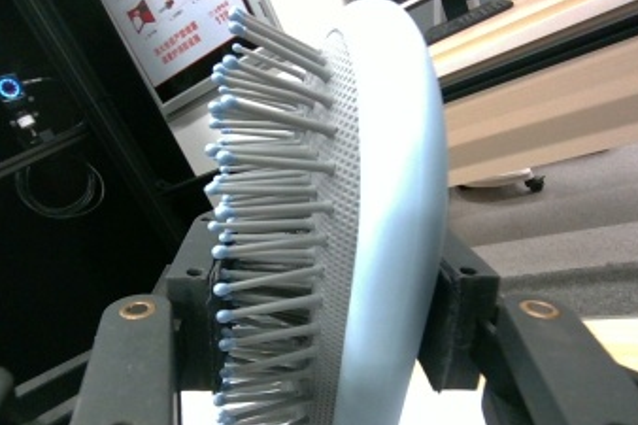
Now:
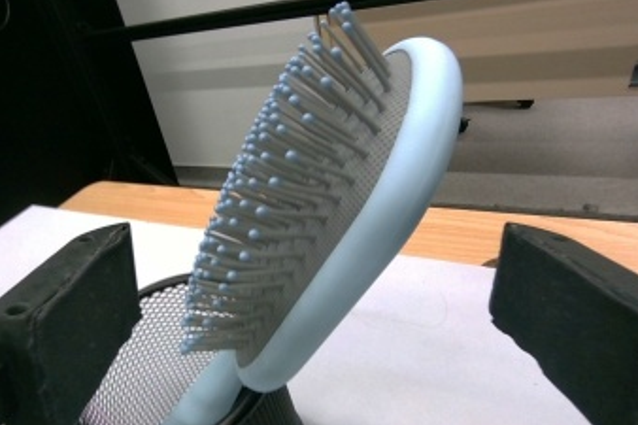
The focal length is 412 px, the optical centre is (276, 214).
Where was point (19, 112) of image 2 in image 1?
[118, 269]
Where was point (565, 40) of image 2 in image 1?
[624, 87]
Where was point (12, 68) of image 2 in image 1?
[109, 234]
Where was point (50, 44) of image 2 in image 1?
[136, 205]
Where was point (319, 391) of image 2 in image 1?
out of view
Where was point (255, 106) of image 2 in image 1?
hidden
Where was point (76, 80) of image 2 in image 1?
[161, 230]
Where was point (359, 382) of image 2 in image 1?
out of view
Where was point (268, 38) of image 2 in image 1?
hidden
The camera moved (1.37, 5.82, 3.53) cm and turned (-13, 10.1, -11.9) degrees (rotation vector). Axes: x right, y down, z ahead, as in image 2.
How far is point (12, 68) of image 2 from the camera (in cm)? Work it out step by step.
Same point in image 1: (109, 234)
Lens distortion: small
With the camera's turn undone = (109, 234) rotated by (13, -10.1, 11.9) degrees = (21, 90)
Shift in y = 90 - 68 = 22 px
Pixels from centre = 90 - 214 = -124 px
Depth = (focal length × move down - pixels from centre × move ahead) / shift = (412 × 5.82 - (-124) × 3.53) / 22 = (2397.84 - (-437.72)) / 22 = 2835.56 / 22 = 128.9 cm
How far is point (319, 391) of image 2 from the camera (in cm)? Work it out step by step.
Same point in image 1: out of view, so can't triangulate
Depth ≈ 24.4 cm
